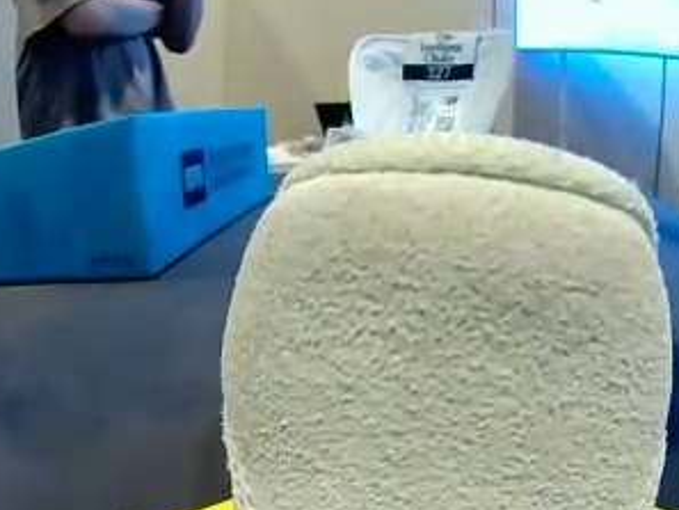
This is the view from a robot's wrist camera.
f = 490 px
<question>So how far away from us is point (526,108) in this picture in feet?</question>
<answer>6.8</answer>
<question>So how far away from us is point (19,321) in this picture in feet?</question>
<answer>1.1</answer>
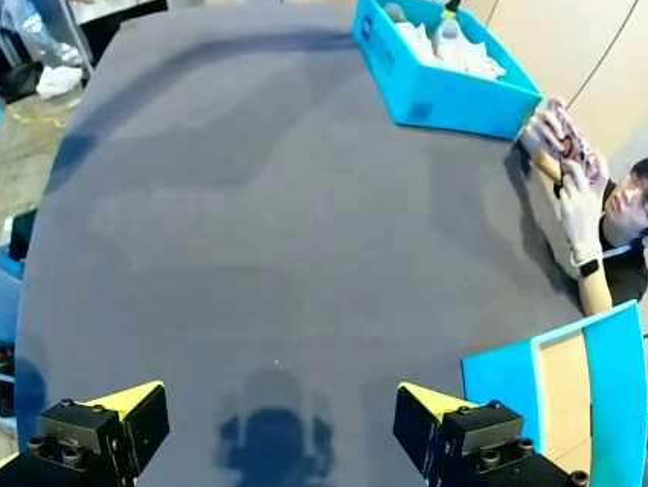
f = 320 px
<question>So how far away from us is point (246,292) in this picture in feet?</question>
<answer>1.3</answer>
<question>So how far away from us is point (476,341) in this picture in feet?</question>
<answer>1.3</answer>
